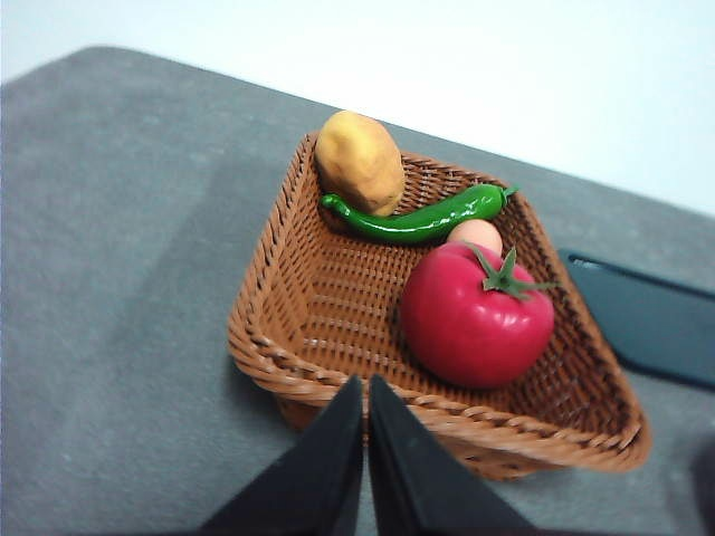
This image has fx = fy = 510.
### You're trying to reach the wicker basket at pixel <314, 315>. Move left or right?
left

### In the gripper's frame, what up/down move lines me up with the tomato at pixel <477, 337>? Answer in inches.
down by 2.1

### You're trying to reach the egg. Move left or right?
right

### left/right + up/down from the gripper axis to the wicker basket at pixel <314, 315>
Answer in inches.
left by 1.3 / down by 2.6

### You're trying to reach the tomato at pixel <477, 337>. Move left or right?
right

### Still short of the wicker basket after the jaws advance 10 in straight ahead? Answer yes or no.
no

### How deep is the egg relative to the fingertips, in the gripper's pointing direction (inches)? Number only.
10.3

